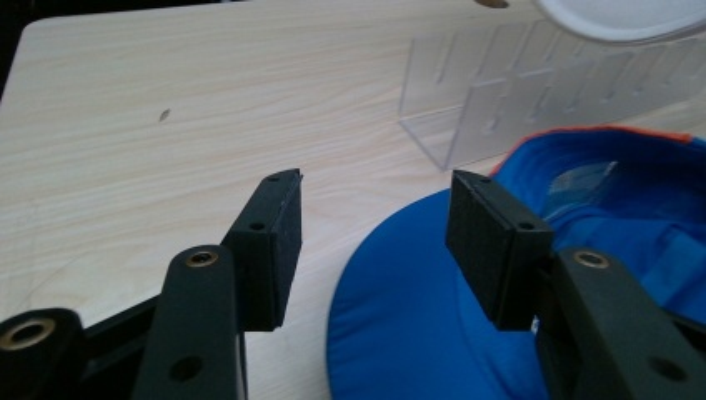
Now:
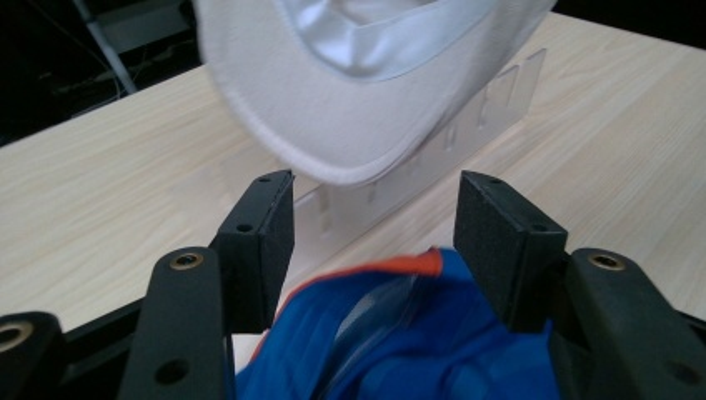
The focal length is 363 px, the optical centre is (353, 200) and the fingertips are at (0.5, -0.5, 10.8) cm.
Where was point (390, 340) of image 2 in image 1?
[587, 209]
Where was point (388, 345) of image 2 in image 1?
[588, 210]
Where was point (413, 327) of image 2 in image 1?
[604, 206]
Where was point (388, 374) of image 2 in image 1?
[600, 224]
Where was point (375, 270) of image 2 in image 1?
[619, 130]
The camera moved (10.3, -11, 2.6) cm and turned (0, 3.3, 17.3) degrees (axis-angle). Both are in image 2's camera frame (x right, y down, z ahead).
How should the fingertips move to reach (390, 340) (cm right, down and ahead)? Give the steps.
Match in image 1: (587, 209)
Lens distortion: small
Corrected for the turn = (587, 209) rotated by (0, -3.3, -17.3) degrees = (551, 144)
Shift in y = 144 − 340 = -196 px
Pixels from centre = 144 − 200 = -56 px
Depth = (focal length × move down − pixels from centre × move ahead) ÷ shift = (363 × (-11) − (-56) × 2.6) ÷ (-196) = (-3993 − (-145.6)) ÷ (-196) = -3847.4 ÷ (-196) = 19.6 cm
Right of the camera = (x − centre x) × depth ÷ focal length = (390 − 353) × 19.6 ÷ 363 = 2.0 cm
Down from the camera = (y − centre y) × depth ÷ focal length = (340 − 200) × 19.6 ÷ 363 = 7.6 cm
From the fingertips = (right, down, depth) − fingertips = (2.0, 7.6, 19.6) − (0.5, -0.5, 10.8) = (1.5, 8.1, 8.8) cm
Between the fingers? no
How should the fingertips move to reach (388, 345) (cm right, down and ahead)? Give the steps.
Match in image 1: (588, 210)
Lens distortion: small
Corrected for the turn = (588, 210) rotated by (0, -3.3, -17.3) degrees = (552, 145)
Shift in y = 145 − 345 = -200 px
Pixels from centre = 145 − 200 = -55 px
Depth = (focal length × move down − pixels from centre × move ahead) ÷ shift = (363 × (-11) − (-55) × 2.6) ÷ (-200) = (-3993 − (-143)) ÷ (-200) = -3850 ÷ (-200) = 19.2 cm
Right of the camera = (x − centre x) × depth ÷ focal length = (388 − 353) × 19.2 ÷ 363 = 1.9 cm
Down from the camera = (y − centre y) × depth ÷ focal length = (345 − 200) × 19.2 ÷ 363 = 7.7 cm
From the fingertips = (right, down, depth) − fingertips = (1.9, 7.7, 19.2) − (0.5, -0.5, 10.8) = (1.4, 8.2, 8.4) cm
Between the fingers? no
